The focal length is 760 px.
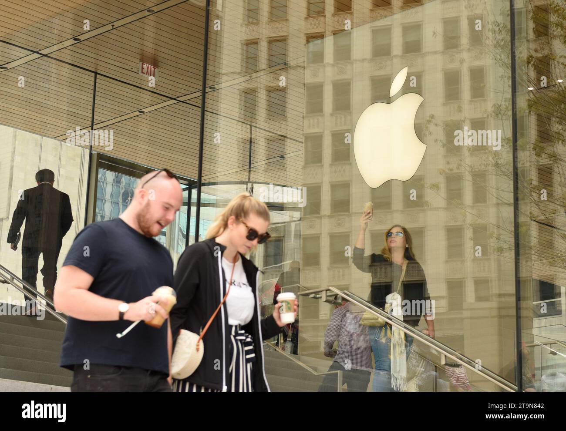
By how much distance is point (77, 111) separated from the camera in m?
8.29

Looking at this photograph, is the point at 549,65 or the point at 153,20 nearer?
the point at 549,65

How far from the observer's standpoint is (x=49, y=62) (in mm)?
8500

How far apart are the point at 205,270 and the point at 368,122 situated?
13.7ft

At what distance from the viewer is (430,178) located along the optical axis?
6.75 m

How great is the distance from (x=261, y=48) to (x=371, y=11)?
1.14 meters

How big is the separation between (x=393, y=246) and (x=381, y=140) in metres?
1.10

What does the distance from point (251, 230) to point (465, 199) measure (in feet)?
11.8

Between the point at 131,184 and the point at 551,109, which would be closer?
the point at 551,109

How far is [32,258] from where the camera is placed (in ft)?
25.5

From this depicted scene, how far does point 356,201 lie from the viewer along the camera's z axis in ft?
23.0

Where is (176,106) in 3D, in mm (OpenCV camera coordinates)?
(-1111, -1138, 7914)

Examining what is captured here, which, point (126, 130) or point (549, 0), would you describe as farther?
point (126, 130)

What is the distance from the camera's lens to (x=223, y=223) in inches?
137

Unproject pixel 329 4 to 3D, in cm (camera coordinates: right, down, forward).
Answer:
(46, -210, 750)

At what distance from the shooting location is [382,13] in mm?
7367

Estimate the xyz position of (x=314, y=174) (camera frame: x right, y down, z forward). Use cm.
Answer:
(29, -38, 711)

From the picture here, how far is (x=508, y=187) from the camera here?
6293mm

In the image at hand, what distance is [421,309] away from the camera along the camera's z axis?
20.7 feet

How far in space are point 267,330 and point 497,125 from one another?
3.76 m

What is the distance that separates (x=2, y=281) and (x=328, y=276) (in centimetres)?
321
